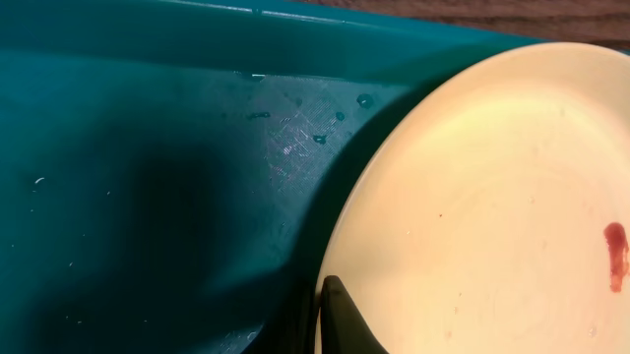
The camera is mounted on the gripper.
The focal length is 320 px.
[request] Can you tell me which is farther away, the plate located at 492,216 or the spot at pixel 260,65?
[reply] plate located at 492,216
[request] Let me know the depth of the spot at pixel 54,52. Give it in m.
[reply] 0.085
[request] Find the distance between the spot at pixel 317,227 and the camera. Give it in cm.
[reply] 10.5
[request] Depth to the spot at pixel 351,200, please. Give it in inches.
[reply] 4.1
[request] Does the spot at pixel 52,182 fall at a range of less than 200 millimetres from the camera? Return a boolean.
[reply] true
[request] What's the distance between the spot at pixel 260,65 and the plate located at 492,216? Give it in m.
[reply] 0.099
